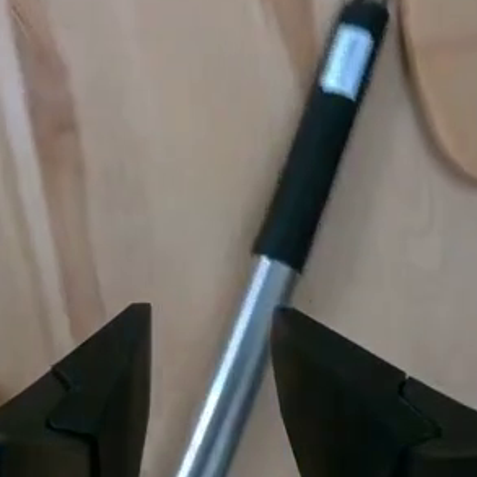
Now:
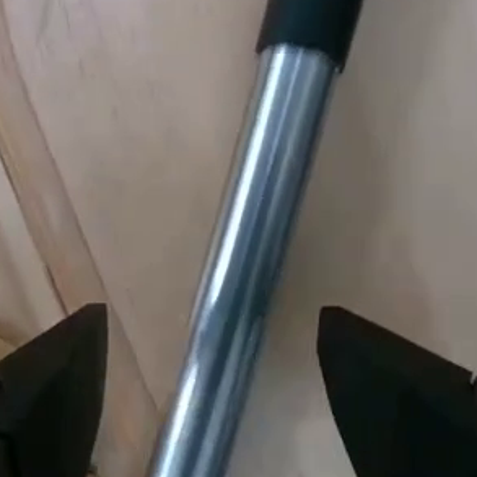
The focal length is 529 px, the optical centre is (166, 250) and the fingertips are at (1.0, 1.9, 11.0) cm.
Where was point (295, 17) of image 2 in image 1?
[275, 238]
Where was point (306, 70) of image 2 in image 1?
[279, 274]
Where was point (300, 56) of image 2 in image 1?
[275, 264]
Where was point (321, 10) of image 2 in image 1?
[291, 237]
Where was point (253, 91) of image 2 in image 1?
[244, 287]
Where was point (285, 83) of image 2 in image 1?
[266, 280]
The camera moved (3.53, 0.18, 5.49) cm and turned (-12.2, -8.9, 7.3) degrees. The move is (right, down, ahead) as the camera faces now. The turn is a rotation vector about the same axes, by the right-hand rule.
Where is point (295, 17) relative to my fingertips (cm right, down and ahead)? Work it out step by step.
Match in image 1: (275, 238)
Lens distortion: small
With the camera's turn undone = (275, 238) rotated by (12.2, 8.9, -7.3) degrees = (359, 99)
Shift in y = 99 - 17 = 82 px
Pixels from centre = 99 - 250 = -151 px
Depth = (focal length * move down - pixels from centre * move ahead) / shift = (529 * 0.18 - (-151) * 5.49) / 82 = (95.22 - (-828.99)) / 82 = 924.21 / 82 = 11.3 cm
Right of the camera = (x - centre x) * depth / focal length = (295 - 166) * 11.3 / 529 = 2.8 cm
Down from the camera = (y - centre y) * depth / focal length = (17 - 250) * 11.3 / 529 = -5.0 cm
Offset = (right, down, depth) - fingertips = (2.8, -5.0, 11.3) - (1.0, 1.9, 11.0) = (1.8, -6.9, 0.3) cm
If I closed now, would that point be between the fingertips? no
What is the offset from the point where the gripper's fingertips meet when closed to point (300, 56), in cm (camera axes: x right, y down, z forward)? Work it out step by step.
Match in image 1: (275, 264)
Lens distortion: small
With the camera's turn undone = (275, 264) rotated by (12.2, 8.9, -7.3) degrees = (361, 128)
Shift in y = 128 - 56 = 72 px
Pixels from centre = 128 - 250 = -122 px
Depth = (focal length * move down - pixels from centre * move ahead) / shift = (529 * 0.18 - (-122) * 5.49) / 72 = (95.22 - (-669.78)) / 72 = 765 / 72 = 10.6 cm
Right of the camera = (x - centre x) * depth / focal length = (300 - 166) * 10.6 / 529 = 2.7 cm
Down from the camera = (y - centre y) * depth / focal length = (56 - 250) * 10.6 / 529 = -3.9 cm
Offset = (right, down, depth) - fingertips = (2.7, -3.9, 10.6) - (1.0, 1.9, 11.0) = (1.7, -5.8, -0.4) cm
If I closed now, would that point be between the fingertips? no
